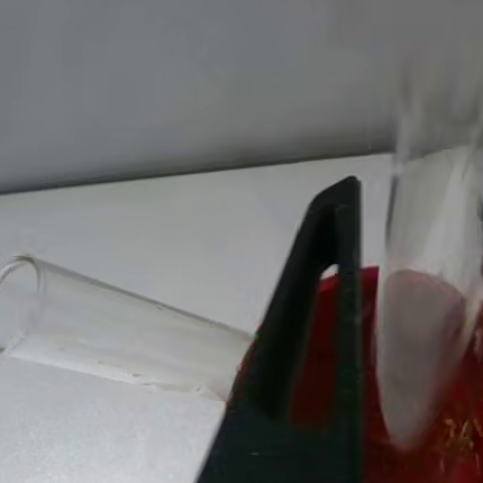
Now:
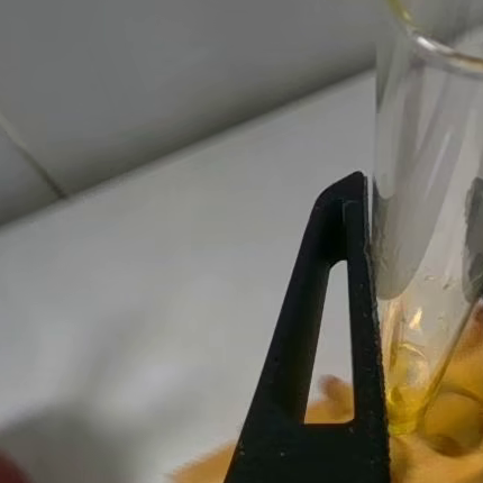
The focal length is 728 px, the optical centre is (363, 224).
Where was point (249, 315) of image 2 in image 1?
out of view
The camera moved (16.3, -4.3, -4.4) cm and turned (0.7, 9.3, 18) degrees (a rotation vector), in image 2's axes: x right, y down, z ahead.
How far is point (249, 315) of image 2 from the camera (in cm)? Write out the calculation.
Same point in image 1: out of view, so can't triangulate
Depth ≈ 34.5 cm
